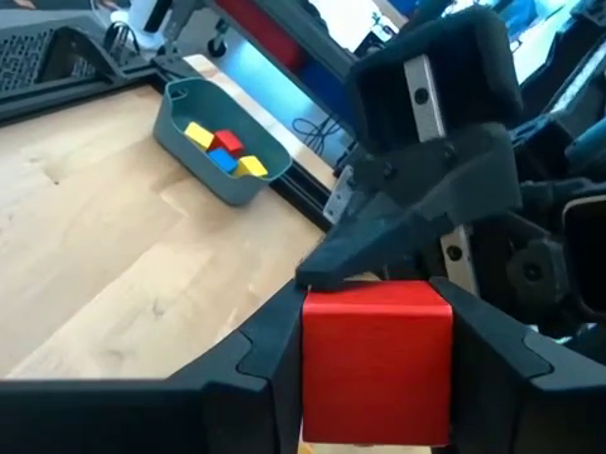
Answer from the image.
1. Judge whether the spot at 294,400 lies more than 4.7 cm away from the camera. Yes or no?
Yes.
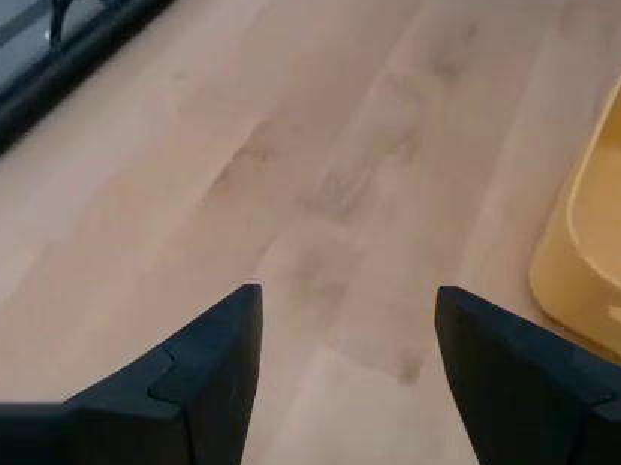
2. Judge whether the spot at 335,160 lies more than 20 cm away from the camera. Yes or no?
Yes.
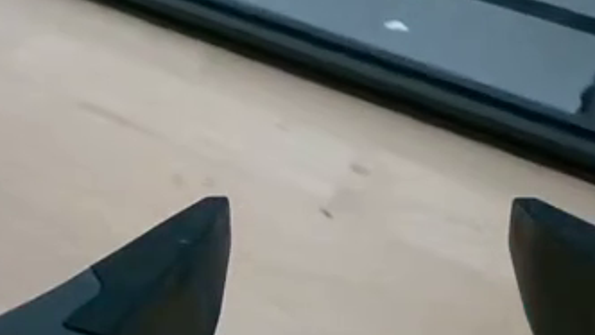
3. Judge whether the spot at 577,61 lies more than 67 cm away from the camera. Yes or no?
Yes.
